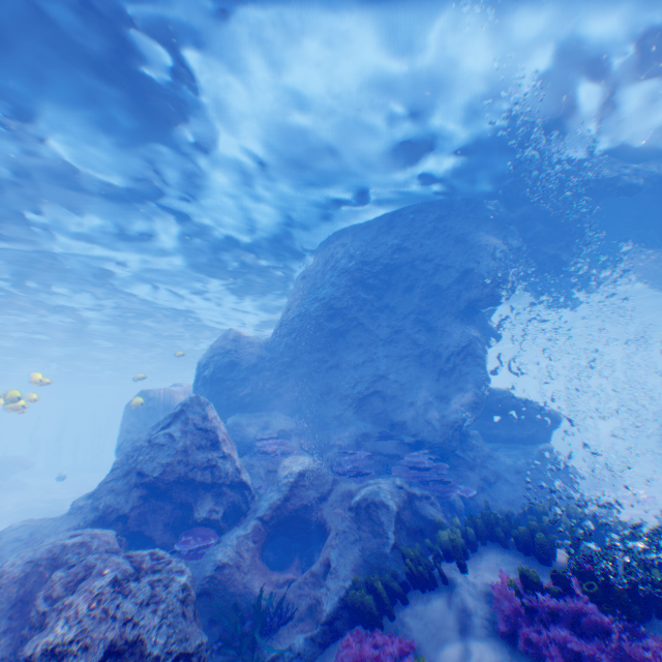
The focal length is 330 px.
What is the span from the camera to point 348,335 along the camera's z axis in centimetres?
1357

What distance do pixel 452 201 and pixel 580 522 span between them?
37.2 feet

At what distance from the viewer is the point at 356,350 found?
13391 mm

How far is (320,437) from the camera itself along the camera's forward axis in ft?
40.9

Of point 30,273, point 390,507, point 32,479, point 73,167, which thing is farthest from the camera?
point 32,479

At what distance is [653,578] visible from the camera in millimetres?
4027

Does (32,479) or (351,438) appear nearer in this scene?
(351,438)

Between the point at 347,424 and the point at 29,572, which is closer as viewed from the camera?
the point at 29,572

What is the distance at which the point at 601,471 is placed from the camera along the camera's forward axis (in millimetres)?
21016

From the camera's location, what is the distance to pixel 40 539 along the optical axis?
7207 millimetres

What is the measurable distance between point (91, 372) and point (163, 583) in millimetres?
51681

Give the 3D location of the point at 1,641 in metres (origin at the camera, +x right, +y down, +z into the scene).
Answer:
(-4.36, 4.11, 4.38)

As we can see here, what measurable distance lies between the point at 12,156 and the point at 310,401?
501 inches

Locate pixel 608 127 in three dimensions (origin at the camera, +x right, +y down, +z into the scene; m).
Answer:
(8.76, -6.41, 10.45)

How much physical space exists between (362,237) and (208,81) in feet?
24.5

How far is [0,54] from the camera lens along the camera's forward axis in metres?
7.60

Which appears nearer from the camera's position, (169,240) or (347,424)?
(347,424)

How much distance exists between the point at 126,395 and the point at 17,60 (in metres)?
79.1

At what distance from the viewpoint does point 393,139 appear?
10.4m

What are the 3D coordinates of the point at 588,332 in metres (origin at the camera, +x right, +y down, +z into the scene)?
(29.10, 0.18, 37.47)

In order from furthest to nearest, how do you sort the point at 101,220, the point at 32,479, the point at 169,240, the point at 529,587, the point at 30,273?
the point at 32,479 > the point at 30,273 > the point at 169,240 > the point at 101,220 > the point at 529,587

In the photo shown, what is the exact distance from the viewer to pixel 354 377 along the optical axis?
1298cm

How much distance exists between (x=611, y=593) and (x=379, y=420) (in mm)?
8322
